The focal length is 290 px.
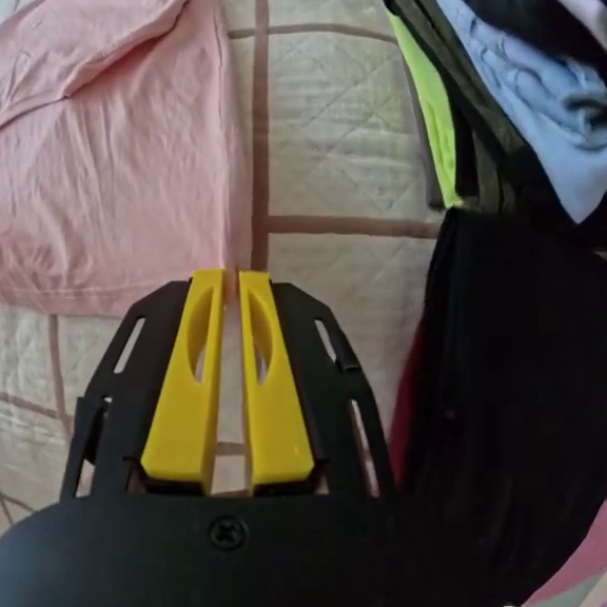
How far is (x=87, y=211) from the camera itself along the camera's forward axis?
0.174 meters

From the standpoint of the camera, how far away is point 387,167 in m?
0.194

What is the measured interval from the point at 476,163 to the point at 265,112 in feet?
0.463

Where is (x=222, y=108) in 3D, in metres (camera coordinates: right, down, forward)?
(-0.050, -0.138, 0.176)

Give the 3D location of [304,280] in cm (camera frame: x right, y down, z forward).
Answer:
(0.1, -1.5, 19.7)

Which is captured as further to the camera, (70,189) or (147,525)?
(70,189)

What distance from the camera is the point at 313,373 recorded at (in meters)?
0.082

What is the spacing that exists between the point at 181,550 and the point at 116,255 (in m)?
0.203

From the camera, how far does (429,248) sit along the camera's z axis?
20.0 cm

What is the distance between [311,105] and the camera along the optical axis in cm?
18.7

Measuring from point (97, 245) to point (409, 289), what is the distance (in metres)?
0.228

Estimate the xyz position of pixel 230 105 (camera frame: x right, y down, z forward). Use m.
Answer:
(-0.044, -0.139, 0.176)

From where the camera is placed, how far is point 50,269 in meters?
0.180

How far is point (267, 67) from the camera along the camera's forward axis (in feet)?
0.598

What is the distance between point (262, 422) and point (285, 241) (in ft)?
0.467

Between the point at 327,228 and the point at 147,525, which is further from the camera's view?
the point at 327,228

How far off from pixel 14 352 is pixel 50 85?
268 mm

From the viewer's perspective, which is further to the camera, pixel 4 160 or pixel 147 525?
pixel 4 160

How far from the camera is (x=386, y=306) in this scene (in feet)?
0.659

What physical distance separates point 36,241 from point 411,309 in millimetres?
299

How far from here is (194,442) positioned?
6.0 centimetres
